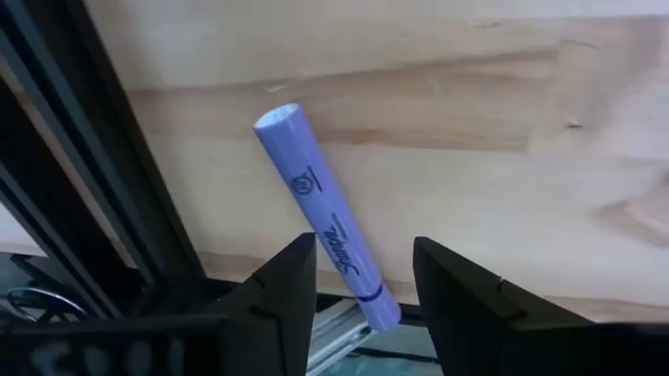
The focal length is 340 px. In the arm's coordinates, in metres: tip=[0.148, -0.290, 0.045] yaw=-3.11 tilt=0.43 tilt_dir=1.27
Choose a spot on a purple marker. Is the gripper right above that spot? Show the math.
Purple marker: pixel (326, 215)
Going straight down, the gripper lands at: (376, 177)
Error right in the picture ≈ -0.017 m
Error up in the picture ≈ -0.007 m
Picture right, in the arm's axes = (cos(yaw), sin(yaw)) = (cos(-3.11), sin(-3.11)) = (-1.000, -0.032)
Picture up, in the arm's axes = (-sin(yaw), cos(yaw)) = (0.032, -1.000)
Move = error right × picture right + error up × picture up = -0.017 × (-1.000, -0.032) + (-0.007) × (0.032, -1.000) = (0.017, 0.008) m
Target = tip + move = (0.148, -0.290) + (0.017, 0.008) = (0.165, -0.282) m
Distance to move = √(0.017² + 0.008²) = 0.019 m
Lined up (within 0.02 m)? 0.019 < 0.02, so yes
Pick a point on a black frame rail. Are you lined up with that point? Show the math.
Black frame rail: pixel (115, 198)
Going straight down, the gripper lands at: (376, 177)
Error right in the picture ≈ -0.112 m
Error up in the picture ≈ -0.013 m
Picture right, in the arm's axes = (cos(yaw), sin(yaw)) = (cos(-3.11), sin(-3.11)) = (-1.000, -0.032)
Picture up, in the arm's axes = (-sin(yaw), cos(yaw)) = (0.032, -1.000)
Move = error right × picture right + error up × picture up = -0.112 × (-1.000, -0.032) + (-0.013) × (0.032, -1.000) = (0.112, 0.017) m
Target = tip + move = (0.148, -0.290) + (0.112, 0.017) = (0.260, -0.273) m
Distance to move = √(0.112² + 0.017²) = 0.113 m
Lined up (within 0.02 m)? 0.113 ≥ 0.02, so no
